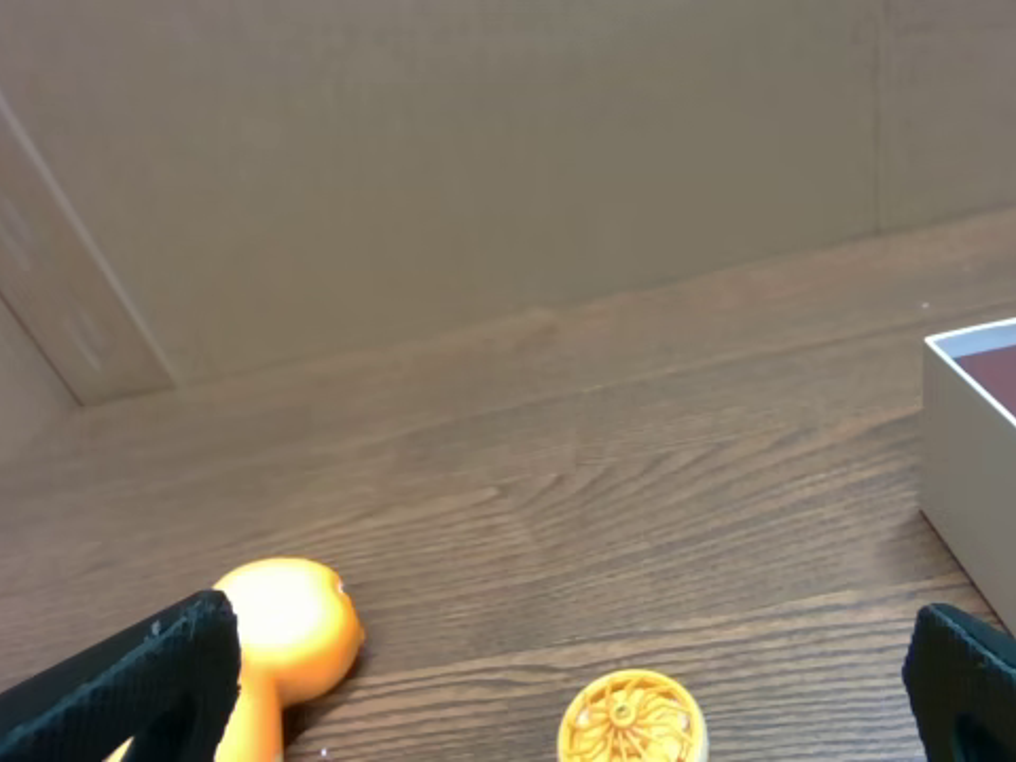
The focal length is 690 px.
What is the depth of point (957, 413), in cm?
26.4
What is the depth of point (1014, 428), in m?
0.225
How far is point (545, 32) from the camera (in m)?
0.504
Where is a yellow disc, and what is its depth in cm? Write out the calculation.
Location: (633, 716)
Endpoints: (564, 715), (701, 715)
Size in pixels = 701 - 564 = 137 px
Actual size ≈ 4.8 cm
Depth = focal length · actual size / size in pixels = 690 · 4.8 / 137 = 24.2 cm
